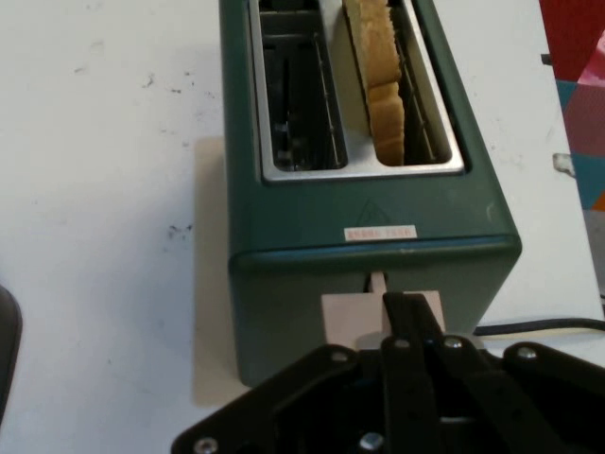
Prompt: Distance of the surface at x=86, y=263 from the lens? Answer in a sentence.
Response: The distance between the lens and the surface at x=86, y=263 is 0.427 meters.

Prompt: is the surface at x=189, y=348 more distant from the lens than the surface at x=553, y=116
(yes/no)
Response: no

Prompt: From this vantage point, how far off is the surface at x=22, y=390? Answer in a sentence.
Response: The surface at x=22, y=390 appears at a camera distance of 0.374 meters.

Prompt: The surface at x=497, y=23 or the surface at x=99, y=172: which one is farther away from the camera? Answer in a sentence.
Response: Of the surface at x=497, y=23 and the surface at x=99, y=172, the more remote from the camera is the surface at x=497, y=23.

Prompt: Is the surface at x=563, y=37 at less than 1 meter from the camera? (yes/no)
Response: yes

